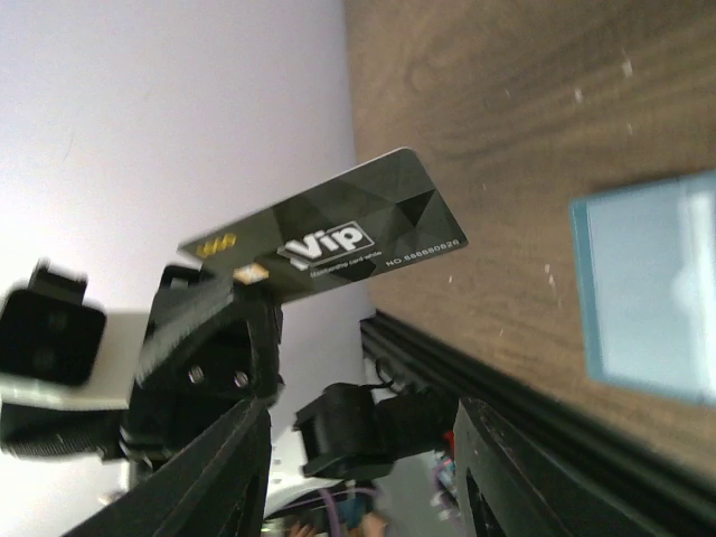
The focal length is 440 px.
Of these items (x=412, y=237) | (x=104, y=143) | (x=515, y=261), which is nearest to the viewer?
(x=412, y=237)

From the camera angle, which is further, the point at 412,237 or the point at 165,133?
the point at 165,133

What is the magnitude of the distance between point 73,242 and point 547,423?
2.132 feet

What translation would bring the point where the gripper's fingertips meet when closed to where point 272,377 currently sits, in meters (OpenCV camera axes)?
(-0.041, 0.017, 0.110)

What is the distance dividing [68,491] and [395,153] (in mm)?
797

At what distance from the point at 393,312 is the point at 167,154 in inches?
16.26

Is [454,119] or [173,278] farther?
[454,119]

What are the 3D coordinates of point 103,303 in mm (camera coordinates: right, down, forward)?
(-376, 53, 646)

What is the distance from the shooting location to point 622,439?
253 mm

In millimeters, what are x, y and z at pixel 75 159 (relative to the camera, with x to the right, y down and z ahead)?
(-402, -157, 620)

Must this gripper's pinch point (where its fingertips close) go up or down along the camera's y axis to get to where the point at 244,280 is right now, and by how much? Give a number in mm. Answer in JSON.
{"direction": "up", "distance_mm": 30}

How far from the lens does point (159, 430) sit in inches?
7.70

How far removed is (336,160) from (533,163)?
473 millimetres

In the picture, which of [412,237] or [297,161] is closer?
[412,237]

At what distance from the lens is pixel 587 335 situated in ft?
0.84

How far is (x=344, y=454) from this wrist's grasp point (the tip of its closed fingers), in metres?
0.33

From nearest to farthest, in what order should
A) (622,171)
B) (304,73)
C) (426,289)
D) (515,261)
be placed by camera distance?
(622,171), (515,261), (426,289), (304,73)

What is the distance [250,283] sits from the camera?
0.536 ft

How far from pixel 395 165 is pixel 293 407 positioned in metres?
0.69

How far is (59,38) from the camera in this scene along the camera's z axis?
1.984ft

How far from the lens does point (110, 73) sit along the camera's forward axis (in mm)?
626

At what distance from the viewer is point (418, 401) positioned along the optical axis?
1.493 ft

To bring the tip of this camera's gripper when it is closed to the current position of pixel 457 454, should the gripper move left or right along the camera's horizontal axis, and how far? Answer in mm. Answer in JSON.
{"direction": "right", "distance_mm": 21}

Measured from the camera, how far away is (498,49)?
318 mm

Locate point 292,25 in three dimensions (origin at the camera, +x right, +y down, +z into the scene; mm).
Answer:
(-101, -390, 695)

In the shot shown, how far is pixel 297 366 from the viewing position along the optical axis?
0.74 metres

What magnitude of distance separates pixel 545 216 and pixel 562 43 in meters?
0.11
